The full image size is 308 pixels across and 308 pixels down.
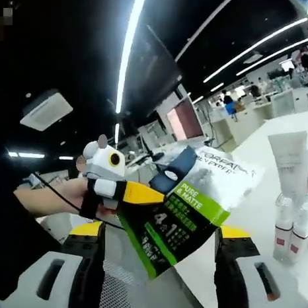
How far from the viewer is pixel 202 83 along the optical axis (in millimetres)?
4572

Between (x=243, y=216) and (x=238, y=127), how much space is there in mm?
2778

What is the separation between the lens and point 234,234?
0.251ft

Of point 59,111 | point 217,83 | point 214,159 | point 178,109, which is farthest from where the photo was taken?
point 217,83

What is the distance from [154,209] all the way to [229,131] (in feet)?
11.91

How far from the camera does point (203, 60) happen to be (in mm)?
3497

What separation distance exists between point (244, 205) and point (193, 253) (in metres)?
0.18

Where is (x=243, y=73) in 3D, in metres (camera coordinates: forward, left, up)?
(3.652, -3.230, 2.998)

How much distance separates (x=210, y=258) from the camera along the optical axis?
0.20m

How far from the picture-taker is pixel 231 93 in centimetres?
418.9

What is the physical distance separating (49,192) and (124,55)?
2.21 m

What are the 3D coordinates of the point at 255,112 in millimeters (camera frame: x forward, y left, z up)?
(1929, -1827, 780)

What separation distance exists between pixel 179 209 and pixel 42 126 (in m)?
3.56

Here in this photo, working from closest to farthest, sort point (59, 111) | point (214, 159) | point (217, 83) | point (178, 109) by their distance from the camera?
point (214, 159), point (178, 109), point (59, 111), point (217, 83)

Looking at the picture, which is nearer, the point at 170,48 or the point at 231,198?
the point at 231,198

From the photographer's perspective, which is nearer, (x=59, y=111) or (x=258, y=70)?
(x=59, y=111)

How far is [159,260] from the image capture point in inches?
4.70

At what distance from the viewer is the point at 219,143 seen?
11.184ft

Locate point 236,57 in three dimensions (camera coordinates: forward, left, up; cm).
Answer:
(330.8, -283.6, 337.3)

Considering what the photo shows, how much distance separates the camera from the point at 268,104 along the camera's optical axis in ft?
5.40

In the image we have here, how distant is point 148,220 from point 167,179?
53mm

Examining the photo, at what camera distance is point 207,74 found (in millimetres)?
4228

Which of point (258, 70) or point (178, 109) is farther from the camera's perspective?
point (258, 70)
